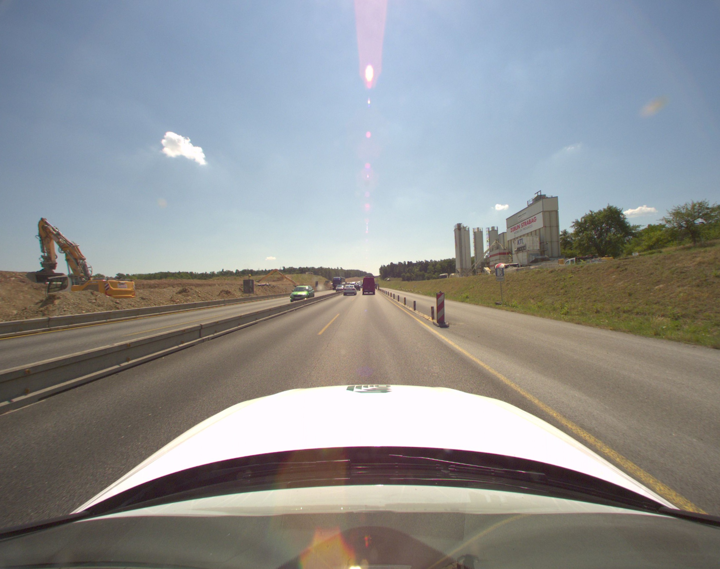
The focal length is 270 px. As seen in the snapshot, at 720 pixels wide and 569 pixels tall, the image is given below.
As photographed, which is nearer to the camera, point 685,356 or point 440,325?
point 685,356

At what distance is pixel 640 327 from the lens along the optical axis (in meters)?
9.84

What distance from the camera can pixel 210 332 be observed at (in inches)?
313

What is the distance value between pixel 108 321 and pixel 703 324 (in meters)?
22.9

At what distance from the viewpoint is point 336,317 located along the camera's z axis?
42.6 feet

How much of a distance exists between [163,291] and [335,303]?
45612 millimetres

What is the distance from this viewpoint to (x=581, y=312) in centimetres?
1357

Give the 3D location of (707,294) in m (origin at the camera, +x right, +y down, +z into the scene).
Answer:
(12.79, 0.43, 10.05)

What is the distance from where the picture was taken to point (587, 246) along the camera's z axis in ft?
175

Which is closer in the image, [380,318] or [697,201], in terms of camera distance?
[380,318]

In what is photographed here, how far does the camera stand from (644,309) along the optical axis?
11275 mm

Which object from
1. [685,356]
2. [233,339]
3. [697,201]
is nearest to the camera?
[685,356]

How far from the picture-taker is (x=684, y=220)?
40.5m

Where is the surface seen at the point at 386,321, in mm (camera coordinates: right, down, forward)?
(893, 1570, 11173)

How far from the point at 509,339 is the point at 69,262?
32.9 metres

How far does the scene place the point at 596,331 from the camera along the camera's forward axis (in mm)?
8440

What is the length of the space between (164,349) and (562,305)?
1845 centimetres

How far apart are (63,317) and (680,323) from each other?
2274cm

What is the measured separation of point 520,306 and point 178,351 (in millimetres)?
18916

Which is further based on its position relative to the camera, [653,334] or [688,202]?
[688,202]

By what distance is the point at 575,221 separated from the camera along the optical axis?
56.6 meters

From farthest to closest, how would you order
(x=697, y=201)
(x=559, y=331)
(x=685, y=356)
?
(x=697, y=201)
(x=559, y=331)
(x=685, y=356)

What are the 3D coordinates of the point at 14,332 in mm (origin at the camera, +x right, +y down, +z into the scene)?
(-8701, 1214, 6689)
